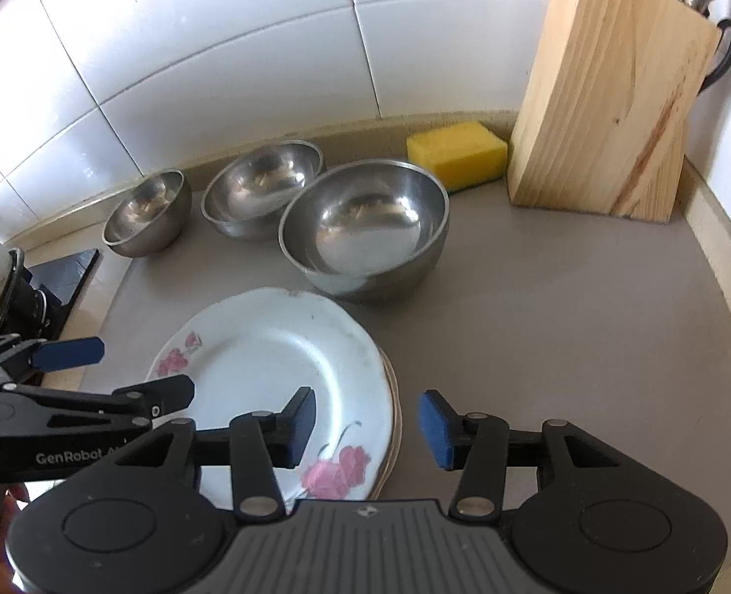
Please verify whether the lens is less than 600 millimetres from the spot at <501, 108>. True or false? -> True
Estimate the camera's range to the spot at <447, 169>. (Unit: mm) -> Approximately 288 millimetres
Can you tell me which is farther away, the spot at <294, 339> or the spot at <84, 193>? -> The spot at <84, 193>
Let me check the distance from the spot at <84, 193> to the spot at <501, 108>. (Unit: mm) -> Approximately 583 millimetres
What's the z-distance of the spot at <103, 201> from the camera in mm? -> Approximately 428 millimetres
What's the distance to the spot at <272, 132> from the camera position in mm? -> Approximately 364 millimetres
